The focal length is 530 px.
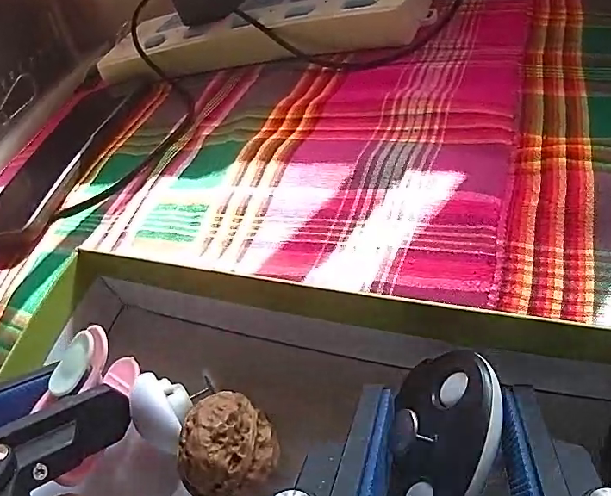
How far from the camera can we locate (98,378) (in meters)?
0.151

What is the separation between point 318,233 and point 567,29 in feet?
0.637

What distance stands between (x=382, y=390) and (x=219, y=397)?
0.048 m

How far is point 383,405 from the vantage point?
0.109 meters

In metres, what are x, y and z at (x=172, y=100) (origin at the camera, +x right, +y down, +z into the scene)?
(-0.094, -0.099, 0.346)

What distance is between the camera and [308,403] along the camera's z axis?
15.5cm

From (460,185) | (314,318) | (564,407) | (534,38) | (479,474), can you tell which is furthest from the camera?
(534,38)

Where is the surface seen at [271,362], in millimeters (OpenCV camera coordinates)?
(-12, 36, 169)

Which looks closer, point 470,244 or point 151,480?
point 151,480

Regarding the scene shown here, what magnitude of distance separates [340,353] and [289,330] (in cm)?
1.7

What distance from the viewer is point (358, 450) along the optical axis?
0.093m

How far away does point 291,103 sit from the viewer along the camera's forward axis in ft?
0.913

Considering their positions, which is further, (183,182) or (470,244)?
(183,182)

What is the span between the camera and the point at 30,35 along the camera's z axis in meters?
0.464

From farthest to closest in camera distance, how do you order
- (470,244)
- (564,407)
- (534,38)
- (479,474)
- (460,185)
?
1. (534,38)
2. (460,185)
3. (470,244)
4. (564,407)
5. (479,474)

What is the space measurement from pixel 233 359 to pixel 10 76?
0.448 metres

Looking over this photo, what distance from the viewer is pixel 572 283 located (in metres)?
0.152

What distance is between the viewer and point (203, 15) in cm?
35.4

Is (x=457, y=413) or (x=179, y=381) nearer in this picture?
(x=457, y=413)

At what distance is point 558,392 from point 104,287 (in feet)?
0.556

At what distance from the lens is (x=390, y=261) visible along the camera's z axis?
18.3 cm

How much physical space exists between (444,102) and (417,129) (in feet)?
0.063

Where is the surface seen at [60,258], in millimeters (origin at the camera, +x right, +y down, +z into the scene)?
(-132, 4, 261)
